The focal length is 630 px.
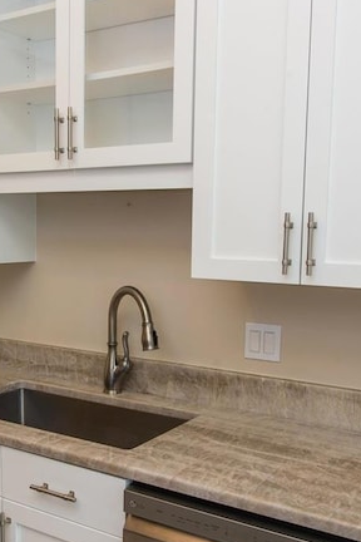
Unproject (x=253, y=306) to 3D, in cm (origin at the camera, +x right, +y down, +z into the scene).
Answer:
(22, 11, 194)

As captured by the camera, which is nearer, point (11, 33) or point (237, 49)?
point (237, 49)

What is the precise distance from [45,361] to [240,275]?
1052mm

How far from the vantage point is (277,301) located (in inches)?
74.8

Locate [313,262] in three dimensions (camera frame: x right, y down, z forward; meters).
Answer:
(0.32, -0.02, 1.53)

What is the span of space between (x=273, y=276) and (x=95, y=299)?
87 cm

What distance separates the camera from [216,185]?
5.39ft

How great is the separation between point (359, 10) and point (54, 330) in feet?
4.88

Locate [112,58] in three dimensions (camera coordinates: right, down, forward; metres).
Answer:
(-0.22, -0.65, 1.97)

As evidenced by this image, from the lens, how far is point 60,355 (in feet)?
7.63

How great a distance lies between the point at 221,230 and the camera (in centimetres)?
164

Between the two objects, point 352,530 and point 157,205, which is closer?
point 352,530

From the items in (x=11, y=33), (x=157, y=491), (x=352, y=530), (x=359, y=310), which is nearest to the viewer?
(x=352, y=530)

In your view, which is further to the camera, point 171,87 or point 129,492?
point 171,87

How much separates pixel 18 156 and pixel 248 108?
0.79 m

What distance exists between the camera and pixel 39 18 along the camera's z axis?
78.7 inches

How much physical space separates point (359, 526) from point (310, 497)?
0.43 ft

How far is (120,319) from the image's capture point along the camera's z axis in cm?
220

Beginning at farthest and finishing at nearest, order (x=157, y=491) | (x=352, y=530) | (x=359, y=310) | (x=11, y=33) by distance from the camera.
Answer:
(x=11, y=33) → (x=359, y=310) → (x=157, y=491) → (x=352, y=530)

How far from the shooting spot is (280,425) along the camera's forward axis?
1786 mm

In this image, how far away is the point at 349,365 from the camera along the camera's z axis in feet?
5.91

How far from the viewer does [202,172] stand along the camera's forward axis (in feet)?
5.43

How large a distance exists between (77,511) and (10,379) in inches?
33.4
